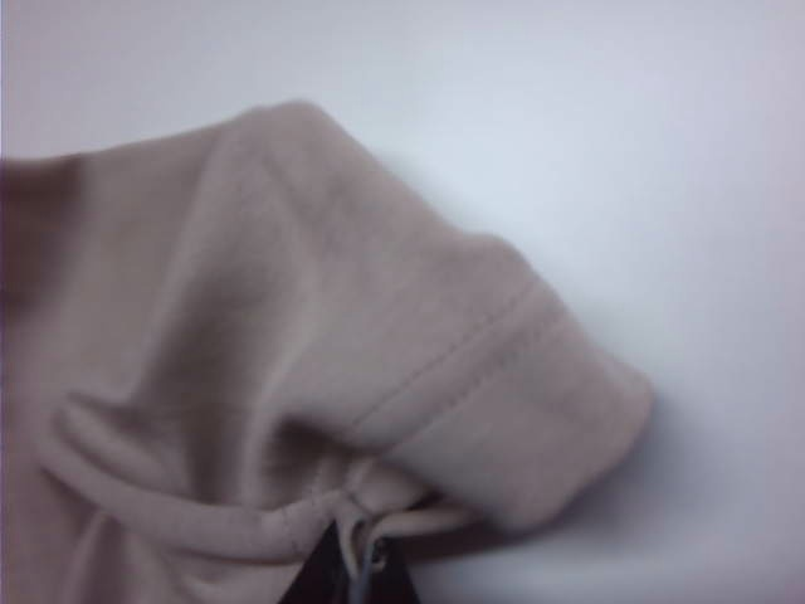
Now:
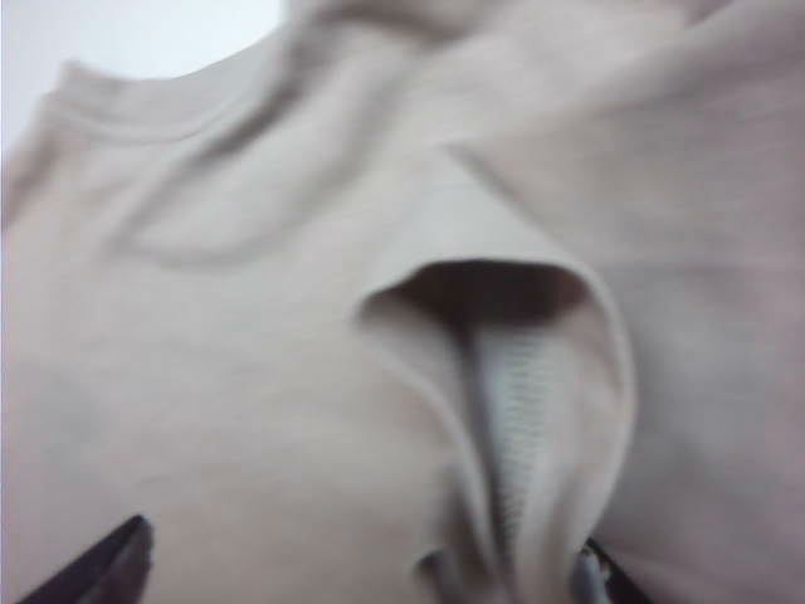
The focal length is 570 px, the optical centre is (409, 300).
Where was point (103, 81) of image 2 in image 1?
out of view
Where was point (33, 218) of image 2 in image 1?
out of view
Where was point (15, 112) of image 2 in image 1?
out of view
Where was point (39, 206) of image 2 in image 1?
out of view
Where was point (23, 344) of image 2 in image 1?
out of view
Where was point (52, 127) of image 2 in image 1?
out of view
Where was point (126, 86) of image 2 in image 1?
out of view
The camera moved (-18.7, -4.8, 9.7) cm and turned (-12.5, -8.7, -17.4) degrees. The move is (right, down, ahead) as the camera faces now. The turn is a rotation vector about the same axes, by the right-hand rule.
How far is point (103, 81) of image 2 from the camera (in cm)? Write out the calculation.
In image 1: out of view, so can't triangulate
Estimated depth: about 28.0 cm
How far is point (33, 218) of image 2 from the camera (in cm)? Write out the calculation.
In image 1: out of view, so can't triangulate
Estimated depth: about 32.9 cm
